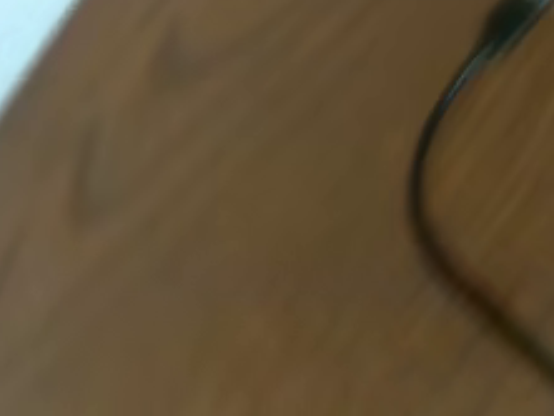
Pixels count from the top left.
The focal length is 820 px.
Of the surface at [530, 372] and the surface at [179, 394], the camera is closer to the surface at [530, 372].
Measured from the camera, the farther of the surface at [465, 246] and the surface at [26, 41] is the surface at [26, 41].
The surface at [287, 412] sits 37.4 cm from the camera.
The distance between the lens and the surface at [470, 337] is 32.3 cm.
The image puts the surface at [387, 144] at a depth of 35.0 cm.
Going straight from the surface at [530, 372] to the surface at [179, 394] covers 18.2 cm.
